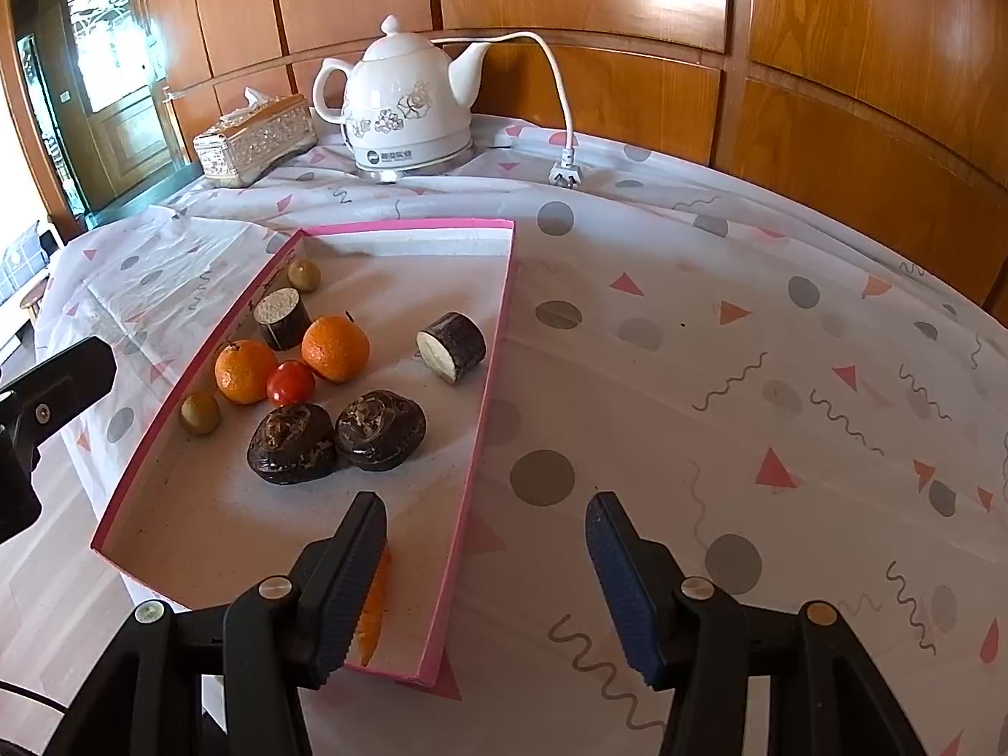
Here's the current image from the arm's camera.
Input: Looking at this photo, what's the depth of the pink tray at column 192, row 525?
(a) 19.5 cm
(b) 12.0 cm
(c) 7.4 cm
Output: (a)
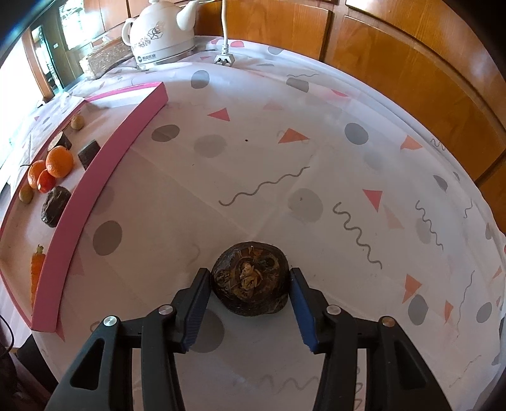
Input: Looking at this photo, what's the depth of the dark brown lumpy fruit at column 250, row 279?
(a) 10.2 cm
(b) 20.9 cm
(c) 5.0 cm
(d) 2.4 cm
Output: (a)
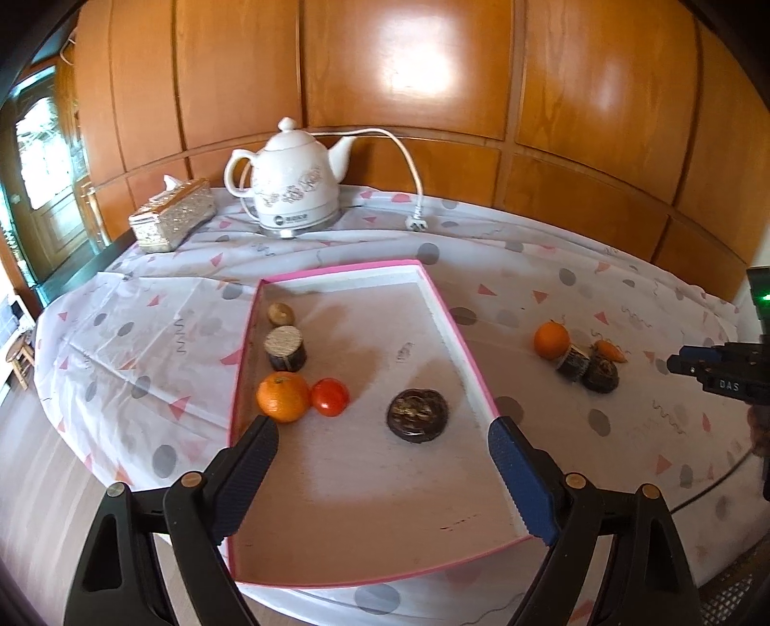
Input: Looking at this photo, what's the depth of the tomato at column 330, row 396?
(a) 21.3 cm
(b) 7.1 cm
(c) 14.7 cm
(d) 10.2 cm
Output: (a)
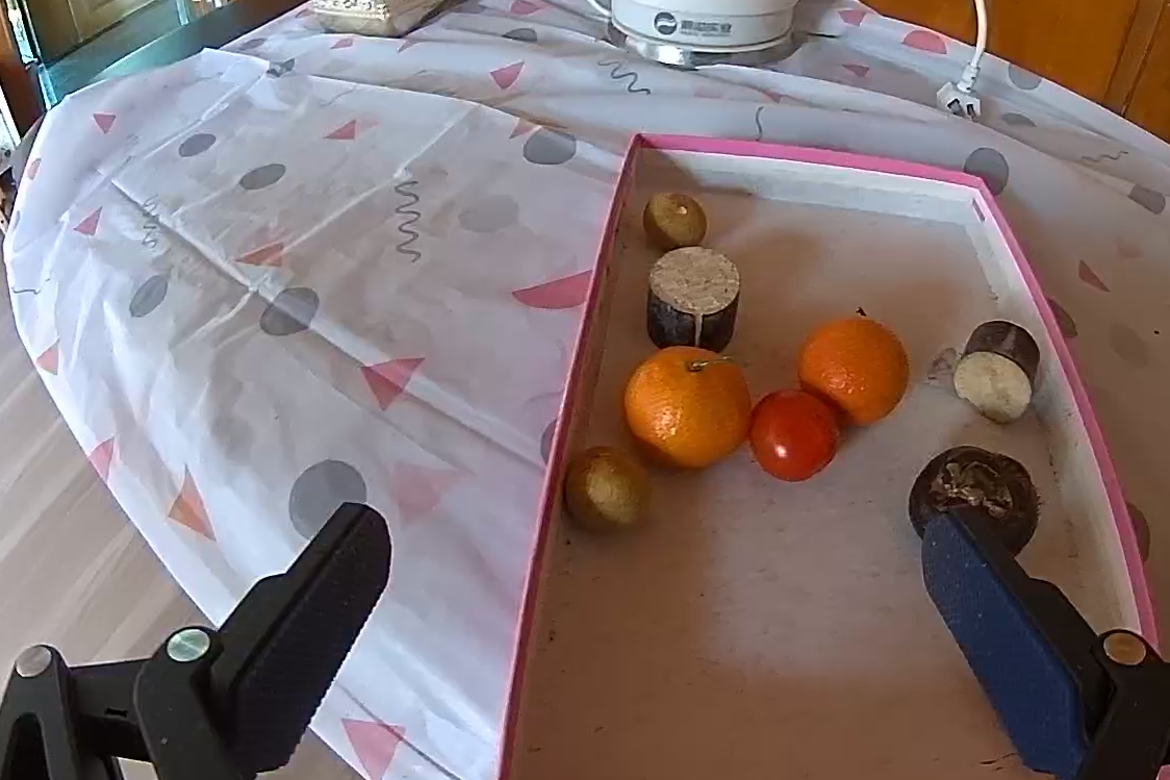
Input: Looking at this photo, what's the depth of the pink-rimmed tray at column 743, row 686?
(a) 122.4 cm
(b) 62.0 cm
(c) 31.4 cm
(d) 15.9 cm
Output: (d)
